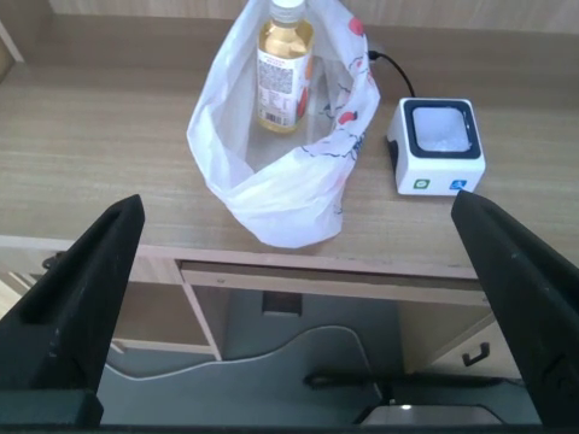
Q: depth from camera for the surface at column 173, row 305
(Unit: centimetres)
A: 103.5 cm.
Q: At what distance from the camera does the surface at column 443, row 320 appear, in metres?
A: 0.870 m.
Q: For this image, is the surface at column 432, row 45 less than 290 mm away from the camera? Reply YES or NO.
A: NO.
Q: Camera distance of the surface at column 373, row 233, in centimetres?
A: 49.1 cm.
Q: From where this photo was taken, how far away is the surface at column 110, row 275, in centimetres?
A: 10.1 cm.
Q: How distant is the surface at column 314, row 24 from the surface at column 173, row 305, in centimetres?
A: 77.1 cm.
